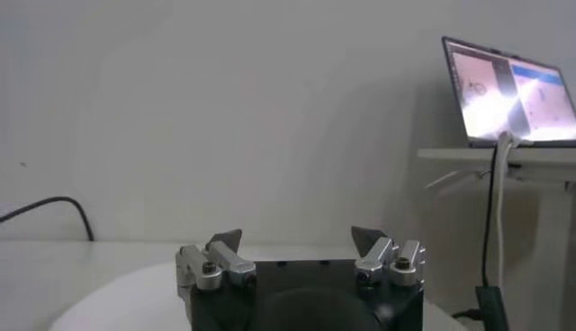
Query: Is it the case that pixel (351, 35) is closer to the camera than pixel (121, 71)?
Result: No.
Query: How far is pixel (440, 21) from where the picture was taken? In millimeters, please. Use a full sentence.
Result: The picture puts pixel (440, 21) at a depth of 705 mm.
Query: Work out which of pixel (276, 44) and pixel (450, 296) is closer to the camera. Use a full sentence.
Result: The nearer to the camera, of pixel (276, 44) and pixel (450, 296), is pixel (276, 44).
Query: Compute the depth of pixel (495, 63) in camera coordinates. In millimeters, please. Use a full sentence.
Result: The depth at pixel (495, 63) is 662 mm.
Query: What's the distance from my viewpoint to pixel (419, 172)? In millimeters, please. Use a full sentence.
Result: Looking through the camera, pixel (419, 172) is about 708 mm away.
